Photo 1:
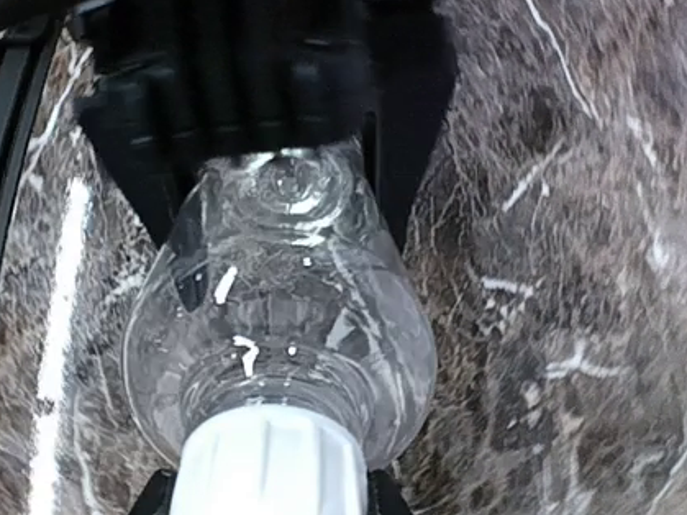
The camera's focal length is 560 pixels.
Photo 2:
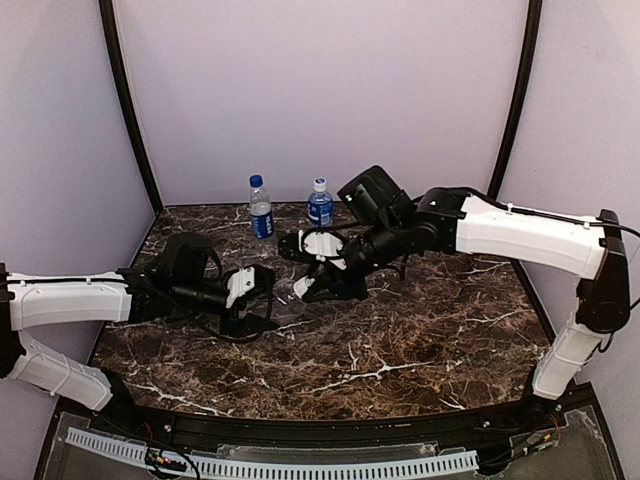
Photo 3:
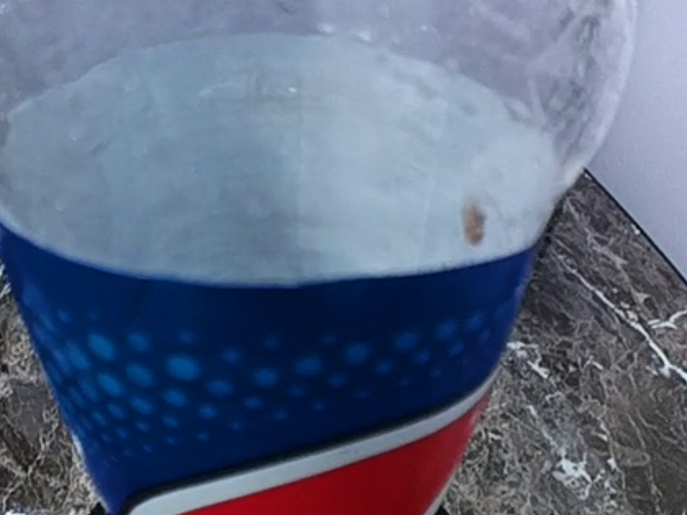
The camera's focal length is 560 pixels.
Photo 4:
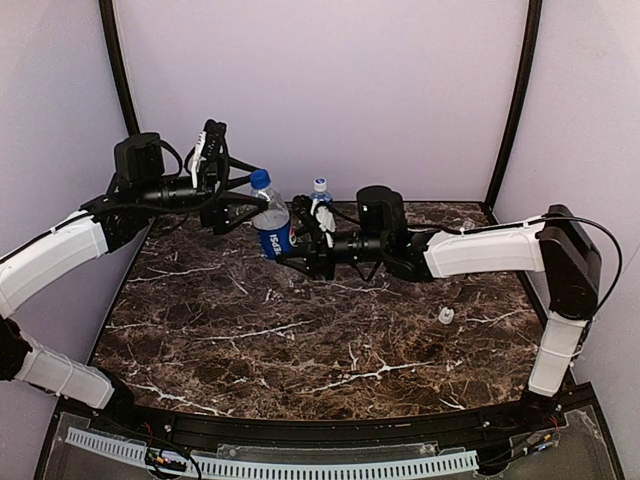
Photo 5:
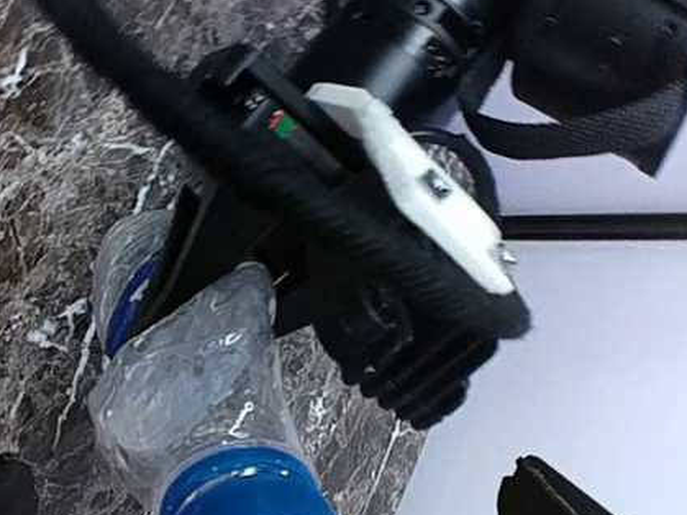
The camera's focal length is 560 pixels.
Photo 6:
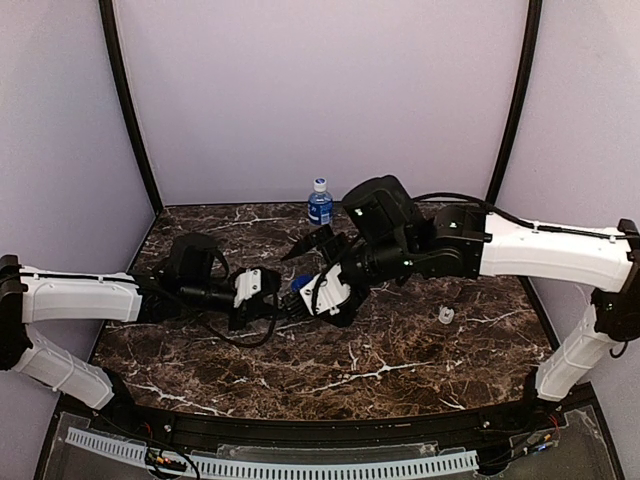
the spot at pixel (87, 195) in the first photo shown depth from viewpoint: 31.6cm
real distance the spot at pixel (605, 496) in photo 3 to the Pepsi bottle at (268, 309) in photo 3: 39.0cm
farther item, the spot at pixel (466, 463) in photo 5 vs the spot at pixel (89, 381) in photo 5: the spot at pixel (466, 463) in photo 5
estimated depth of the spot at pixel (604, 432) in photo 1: 33.9cm
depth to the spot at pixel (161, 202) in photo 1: 14.6cm
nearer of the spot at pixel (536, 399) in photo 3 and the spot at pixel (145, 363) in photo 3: the spot at pixel (145, 363) in photo 3
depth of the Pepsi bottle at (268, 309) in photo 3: 3.2cm
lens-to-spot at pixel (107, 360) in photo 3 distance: 3.4cm
